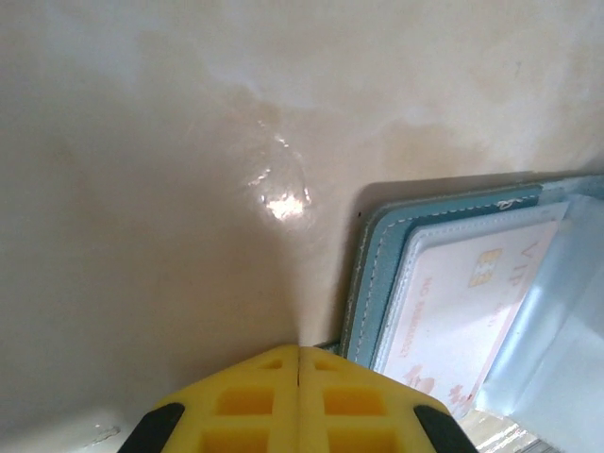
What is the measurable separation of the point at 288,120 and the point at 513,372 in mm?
132

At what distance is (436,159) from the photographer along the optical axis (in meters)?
0.083

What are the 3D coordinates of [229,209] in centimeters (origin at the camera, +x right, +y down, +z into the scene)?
(-1.2, -0.4, 6.7)

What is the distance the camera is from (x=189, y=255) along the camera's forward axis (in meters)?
0.067

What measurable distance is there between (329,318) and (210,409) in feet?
0.126

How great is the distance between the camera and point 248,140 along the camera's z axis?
62 millimetres

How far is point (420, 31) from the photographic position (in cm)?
6.6

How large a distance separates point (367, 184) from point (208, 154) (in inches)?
1.35

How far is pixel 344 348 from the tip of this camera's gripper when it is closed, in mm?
13

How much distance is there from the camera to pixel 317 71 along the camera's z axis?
0.061 meters

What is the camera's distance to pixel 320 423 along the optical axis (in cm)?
5.9

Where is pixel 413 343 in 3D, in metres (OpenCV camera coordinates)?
(0.032, 0.031, 0.102)

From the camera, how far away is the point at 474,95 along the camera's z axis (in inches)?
3.11

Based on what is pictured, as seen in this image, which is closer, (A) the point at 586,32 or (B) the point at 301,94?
(B) the point at 301,94

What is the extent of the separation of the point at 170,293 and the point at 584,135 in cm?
11.8

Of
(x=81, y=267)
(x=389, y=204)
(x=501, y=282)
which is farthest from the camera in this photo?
(x=501, y=282)

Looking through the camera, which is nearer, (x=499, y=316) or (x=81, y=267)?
(x=81, y=267)

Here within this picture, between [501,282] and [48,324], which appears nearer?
[48,324]

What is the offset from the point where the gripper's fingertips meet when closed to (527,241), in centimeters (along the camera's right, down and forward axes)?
(6.3, -3.1, 0.8)

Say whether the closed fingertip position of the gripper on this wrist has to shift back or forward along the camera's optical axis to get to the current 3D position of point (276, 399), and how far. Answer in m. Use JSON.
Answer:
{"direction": "back", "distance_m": 0.027}

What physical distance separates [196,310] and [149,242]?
0.019 m

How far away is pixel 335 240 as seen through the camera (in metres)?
0.081

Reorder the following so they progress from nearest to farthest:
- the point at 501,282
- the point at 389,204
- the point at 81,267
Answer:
the point at 81,267 < the point at 389,204 < the point at 501,282

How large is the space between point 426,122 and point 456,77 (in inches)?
0.41

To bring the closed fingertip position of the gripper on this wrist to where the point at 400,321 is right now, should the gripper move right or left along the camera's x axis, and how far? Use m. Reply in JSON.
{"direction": "right", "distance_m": 0.026}

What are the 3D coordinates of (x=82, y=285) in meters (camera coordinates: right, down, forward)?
(-0.036, 0.009, 0.061)

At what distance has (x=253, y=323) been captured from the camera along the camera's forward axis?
0.271 feet
